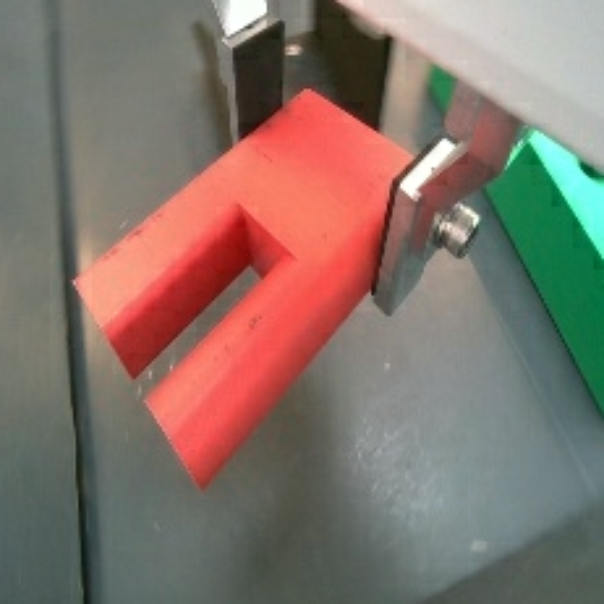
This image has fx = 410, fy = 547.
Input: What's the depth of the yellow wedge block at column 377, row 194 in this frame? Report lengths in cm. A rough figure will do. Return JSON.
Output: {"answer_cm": null}
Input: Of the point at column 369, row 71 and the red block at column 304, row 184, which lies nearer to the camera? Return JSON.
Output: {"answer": "red block at column 304, row 184"}
